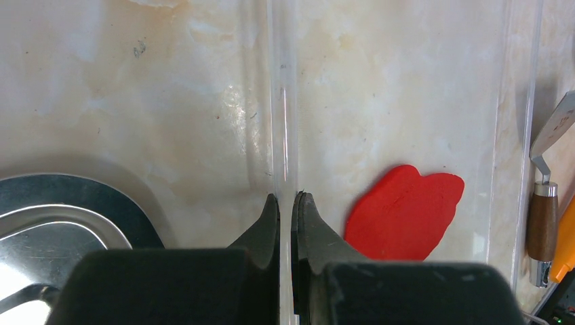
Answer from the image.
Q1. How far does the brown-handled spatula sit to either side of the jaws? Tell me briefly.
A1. Best guess: 27.3 cm to the right.

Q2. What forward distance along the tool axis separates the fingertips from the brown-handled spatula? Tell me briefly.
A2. 7.7 cm from the fingertips.

